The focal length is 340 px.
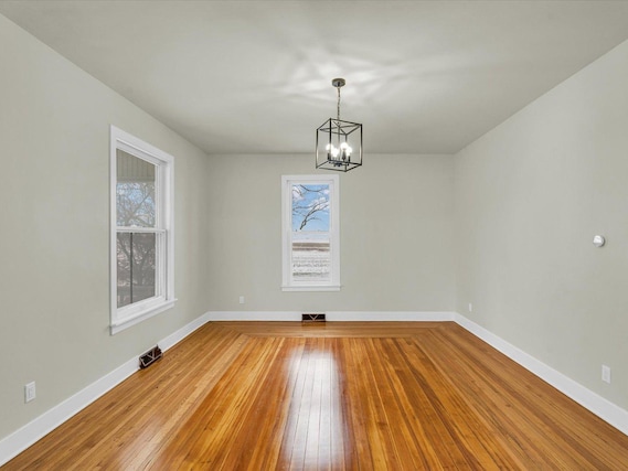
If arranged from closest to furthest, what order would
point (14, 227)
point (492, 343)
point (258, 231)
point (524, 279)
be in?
point (14, 227)
point (524, 279)
point (492, 343)
point (258, 231)

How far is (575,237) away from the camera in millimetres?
2768

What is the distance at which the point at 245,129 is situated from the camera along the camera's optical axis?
4294mm

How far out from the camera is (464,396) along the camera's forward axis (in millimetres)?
2843

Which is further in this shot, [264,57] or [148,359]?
[148,359]

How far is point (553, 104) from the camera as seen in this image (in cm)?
299

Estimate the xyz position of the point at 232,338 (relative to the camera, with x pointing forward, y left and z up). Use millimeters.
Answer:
(4616, 1088, -1377)

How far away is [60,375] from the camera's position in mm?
2578

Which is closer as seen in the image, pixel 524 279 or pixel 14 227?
pixel 14 227

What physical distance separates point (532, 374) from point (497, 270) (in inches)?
49.2

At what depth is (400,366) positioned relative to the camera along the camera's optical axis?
3516 millimetres

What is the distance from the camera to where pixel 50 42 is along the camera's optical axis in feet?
7.96

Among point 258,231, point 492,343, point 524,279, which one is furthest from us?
point 258,231

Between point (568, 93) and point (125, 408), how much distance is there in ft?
14.7

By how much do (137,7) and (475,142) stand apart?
4.20 meters

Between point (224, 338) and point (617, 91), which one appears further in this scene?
point (224, 338)

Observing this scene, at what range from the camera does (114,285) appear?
3.19 m

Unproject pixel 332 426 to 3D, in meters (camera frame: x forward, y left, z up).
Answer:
(2.44, -0.14, -1.37)

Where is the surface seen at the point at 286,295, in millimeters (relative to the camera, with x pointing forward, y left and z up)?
(5531, 438, -965)

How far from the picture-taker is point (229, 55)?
255 cm

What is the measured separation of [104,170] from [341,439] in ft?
9.63

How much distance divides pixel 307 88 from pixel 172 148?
218cm

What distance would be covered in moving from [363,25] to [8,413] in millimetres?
3252
